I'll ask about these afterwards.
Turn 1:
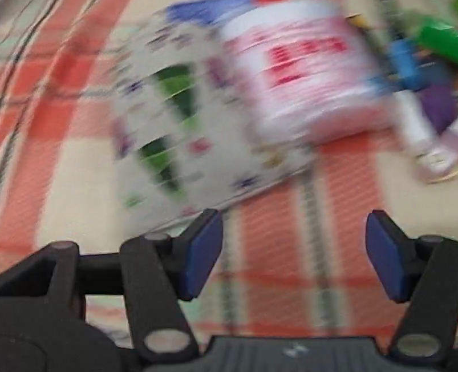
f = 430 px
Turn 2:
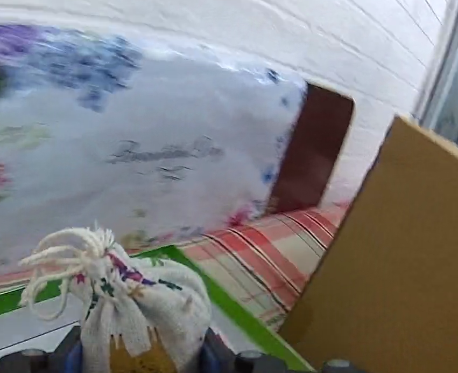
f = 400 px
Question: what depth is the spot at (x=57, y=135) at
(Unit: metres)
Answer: approximately 0.338 metres

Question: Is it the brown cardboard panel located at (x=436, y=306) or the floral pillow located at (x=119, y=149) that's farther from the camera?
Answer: the floral pillow

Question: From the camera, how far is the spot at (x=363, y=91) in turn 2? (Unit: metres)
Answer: approximately 0.786 metres

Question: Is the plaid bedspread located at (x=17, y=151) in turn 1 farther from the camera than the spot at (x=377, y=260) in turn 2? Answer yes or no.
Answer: no

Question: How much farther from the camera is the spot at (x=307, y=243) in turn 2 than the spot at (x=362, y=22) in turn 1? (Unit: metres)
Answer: 0.339 metres

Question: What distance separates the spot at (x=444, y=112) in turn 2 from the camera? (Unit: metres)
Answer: approximately 1.200 metres

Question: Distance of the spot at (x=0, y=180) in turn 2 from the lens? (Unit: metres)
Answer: approximately 0.313 metres

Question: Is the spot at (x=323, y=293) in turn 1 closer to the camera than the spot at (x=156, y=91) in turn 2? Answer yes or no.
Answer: yes

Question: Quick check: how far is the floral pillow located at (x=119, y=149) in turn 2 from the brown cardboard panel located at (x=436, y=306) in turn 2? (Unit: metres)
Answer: approximately 0.324 metres

